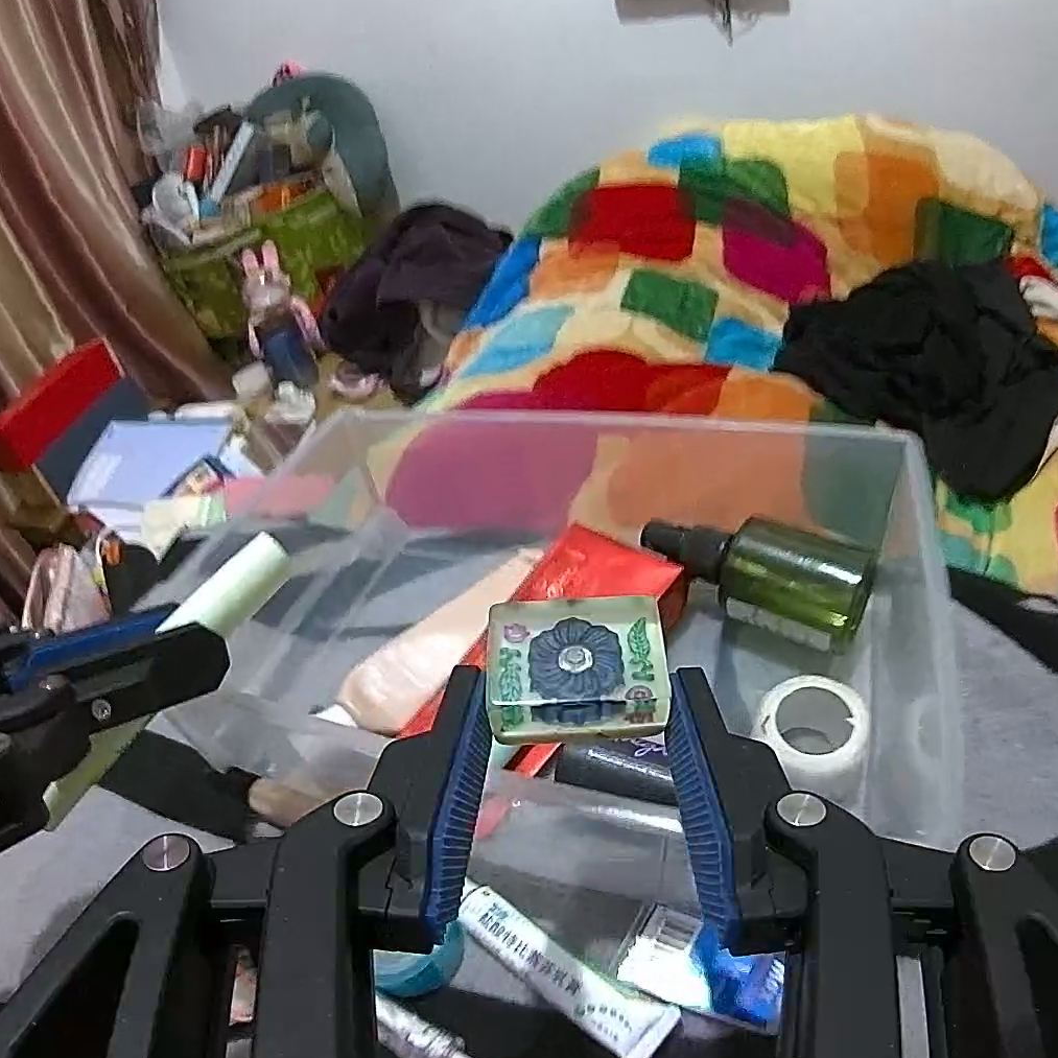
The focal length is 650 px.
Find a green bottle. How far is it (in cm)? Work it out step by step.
Location: (795, 583)
Edges: (735, 619), (772, 520)
Span in the image = √((772 - 735)² + (619 - 520)²) = 106 px
True span ≈ 3.9 cm
Distance from the camera = focal length × true span / span in the image = 650 × 3.9 / 106 = 23.9 cm
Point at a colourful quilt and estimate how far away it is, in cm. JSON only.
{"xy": [650, 286], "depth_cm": 66.7}
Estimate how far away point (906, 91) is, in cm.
112.7
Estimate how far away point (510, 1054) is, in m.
0.14
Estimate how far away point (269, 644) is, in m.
0.27
